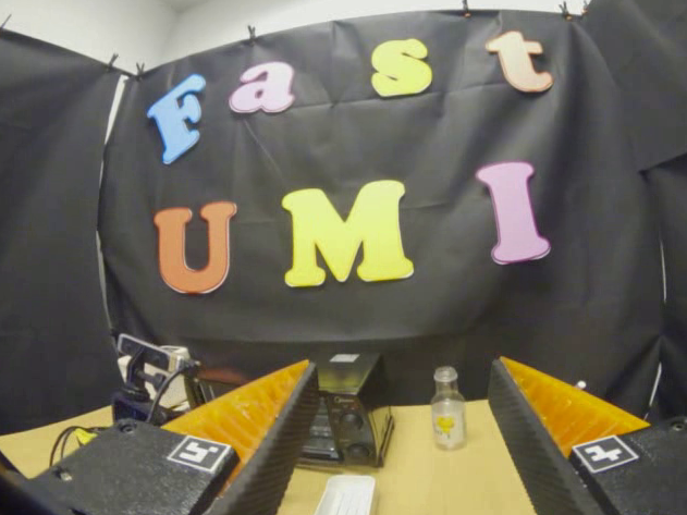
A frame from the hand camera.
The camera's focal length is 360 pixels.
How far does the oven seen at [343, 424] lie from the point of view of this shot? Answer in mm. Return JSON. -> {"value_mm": 503}
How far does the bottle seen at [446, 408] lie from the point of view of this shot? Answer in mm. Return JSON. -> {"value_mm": 542}
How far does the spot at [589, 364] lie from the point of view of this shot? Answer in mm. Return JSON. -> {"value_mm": 746}
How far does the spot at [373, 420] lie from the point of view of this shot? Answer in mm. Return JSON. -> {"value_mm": 533}
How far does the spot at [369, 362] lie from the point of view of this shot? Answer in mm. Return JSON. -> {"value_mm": 660}
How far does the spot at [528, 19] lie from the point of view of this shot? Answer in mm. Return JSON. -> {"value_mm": 833}
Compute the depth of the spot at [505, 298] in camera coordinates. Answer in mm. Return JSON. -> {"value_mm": 835}
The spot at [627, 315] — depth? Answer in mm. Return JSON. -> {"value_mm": 704}
